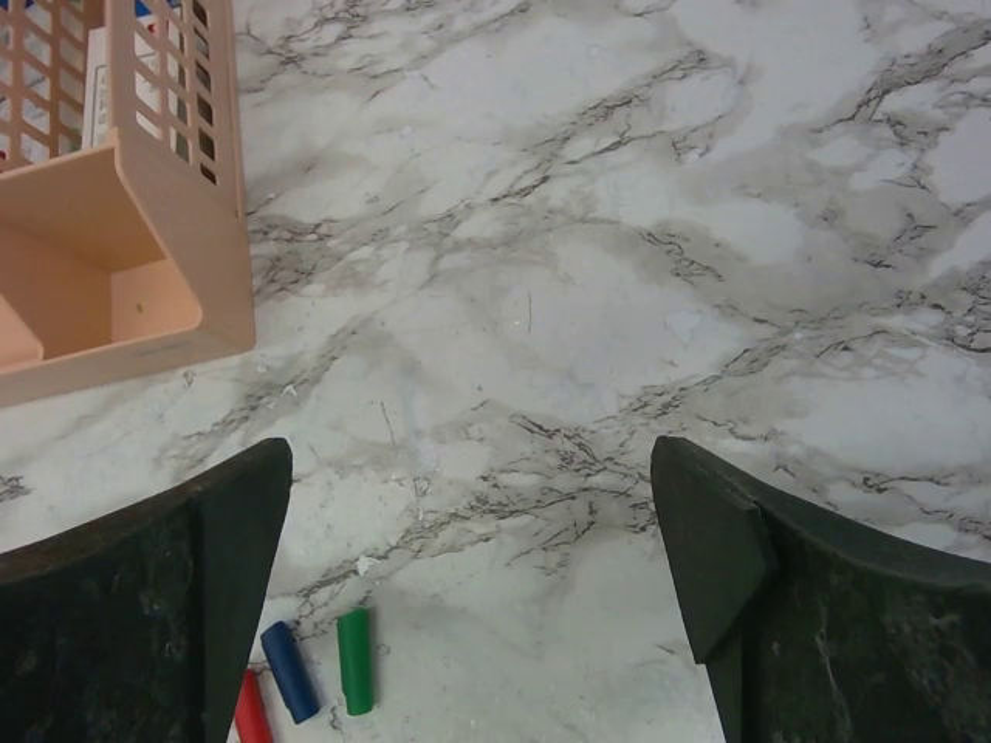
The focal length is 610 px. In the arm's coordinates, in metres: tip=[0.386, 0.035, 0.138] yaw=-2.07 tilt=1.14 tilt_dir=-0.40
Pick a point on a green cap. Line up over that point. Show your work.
Green cap: at (352, 626)
Spot straight below the gripper: (535, 485)
Offset right in the image ≈ -0.080 m
Offset up in the image ≈ -0.058 m
Image right, in the arm's axes = (cos(yaw), sin(yaw)) = (cos(-2.07), sin(-2.07)) = (-0.479, -0.878)
Image up, in the arm's axes = (-sin(yaw), cos(yaw)) = (0.878, -0.479)
Move = offset right × image right + offset up × image up = -0.080 × (-0.479, -0.878) + (-0.058) × (0.878, -0.479) = (-0.013, 0.098) m
New position = tip + move = (0.386, 0.035) + (-0.013, 0.098) = (0.373, 0.133) m
Length of the move = √((-0.013)² + 0.098²) = 0.099 m
Lined up before moving (within 0.02 m)? 0.099 ≥ 0.02, so no
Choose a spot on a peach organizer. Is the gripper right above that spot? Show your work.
Peach organizer: at (126, 263)
Spot straight below the gripper: (535, 485)
Offset right in the image ≈ -0.214 m
Offset up in the image ≈ 0.119 m
Image right, in the arm's axes = (cos(yaw), sin(yaw)) = (cos(-2.07), sin(-2.07)) = (-0.479, -0.878)
Image up, in the arm's axes = (-sin(yaw), cos(yaw)) = (0.878, -0.479)
Move = offset right × image right + offset up × image up = -0.214 × (-0.479, -0.878) + 0.119 × (0.878, -0.479) = (0.207, 0.131) m
New position = tip + move = (0.386, 0.035) + (0.207, 0.131) = (0.593, 0.166) m
Length of the move = √(0.207² + 0.131²) = 0.245 m
Lined up (within 0.02 m)? 0.245 ≥ 0.02, so no
